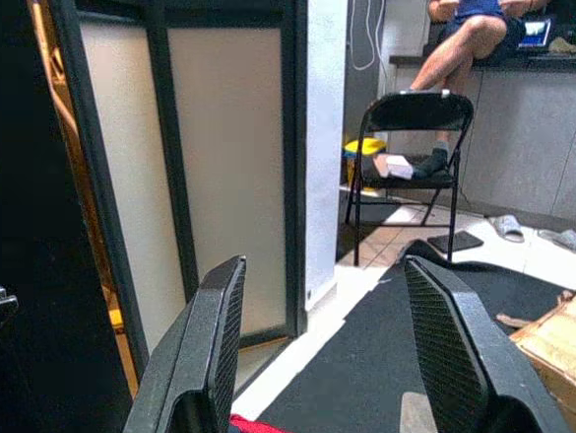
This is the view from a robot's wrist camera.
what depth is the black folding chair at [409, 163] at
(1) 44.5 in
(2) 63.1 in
2
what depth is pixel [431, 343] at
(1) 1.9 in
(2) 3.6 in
2
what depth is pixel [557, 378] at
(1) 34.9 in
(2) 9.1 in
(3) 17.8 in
1
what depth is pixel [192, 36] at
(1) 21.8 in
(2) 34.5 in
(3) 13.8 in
2
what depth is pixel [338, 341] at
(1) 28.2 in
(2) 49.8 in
2
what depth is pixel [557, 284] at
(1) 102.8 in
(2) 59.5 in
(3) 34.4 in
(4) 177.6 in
2
